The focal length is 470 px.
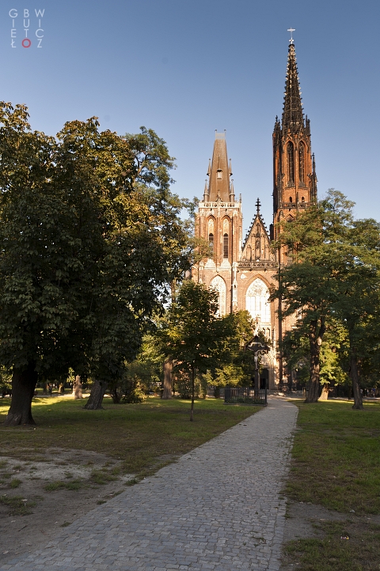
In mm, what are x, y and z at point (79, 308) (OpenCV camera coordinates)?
(-3593, 760, 15273)

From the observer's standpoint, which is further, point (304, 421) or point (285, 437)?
point (304, 421)

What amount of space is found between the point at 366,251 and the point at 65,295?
74.6 ft

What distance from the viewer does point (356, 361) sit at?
31.7 metres

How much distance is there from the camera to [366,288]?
23828 mm

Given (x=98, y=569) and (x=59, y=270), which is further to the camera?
(x=59, y=270)

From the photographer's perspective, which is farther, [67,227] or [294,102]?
[294,102]

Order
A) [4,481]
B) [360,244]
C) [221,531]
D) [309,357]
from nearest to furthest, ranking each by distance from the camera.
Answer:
[221,531] < [4,481] < [360,244] < [309,357]

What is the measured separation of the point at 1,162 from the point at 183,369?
12433 mm

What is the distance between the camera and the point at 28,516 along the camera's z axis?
591 centimetres

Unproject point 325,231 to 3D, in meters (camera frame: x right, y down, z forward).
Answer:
(10.39, -4.09, 35.91)

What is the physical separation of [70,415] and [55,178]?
1021 centimetres

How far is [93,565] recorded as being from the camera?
4441 millimetres

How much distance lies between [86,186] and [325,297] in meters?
20.7

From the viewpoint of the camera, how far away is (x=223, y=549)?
16.0ft

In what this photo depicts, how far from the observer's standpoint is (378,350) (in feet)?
57.9

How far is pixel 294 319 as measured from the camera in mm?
59469

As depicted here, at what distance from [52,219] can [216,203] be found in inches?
2031

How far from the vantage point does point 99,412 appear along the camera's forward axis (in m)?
21.8

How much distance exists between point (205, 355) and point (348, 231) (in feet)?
61.1

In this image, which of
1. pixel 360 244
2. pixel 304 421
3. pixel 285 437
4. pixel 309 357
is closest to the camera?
pixel 285 437

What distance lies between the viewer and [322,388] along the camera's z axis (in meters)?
46.5

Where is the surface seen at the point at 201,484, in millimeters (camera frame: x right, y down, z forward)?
(189, 3284, 7742)
